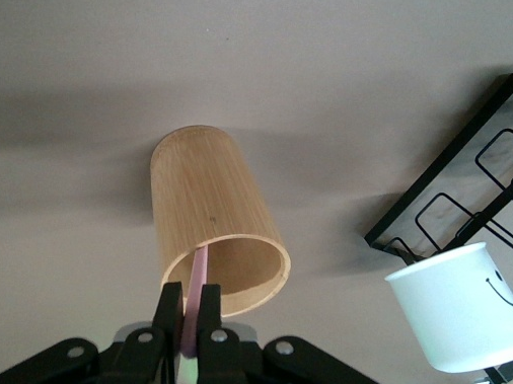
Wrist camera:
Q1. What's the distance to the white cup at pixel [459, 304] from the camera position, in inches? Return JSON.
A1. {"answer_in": 12.4}

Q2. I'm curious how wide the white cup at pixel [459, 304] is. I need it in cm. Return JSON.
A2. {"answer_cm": 8.5}

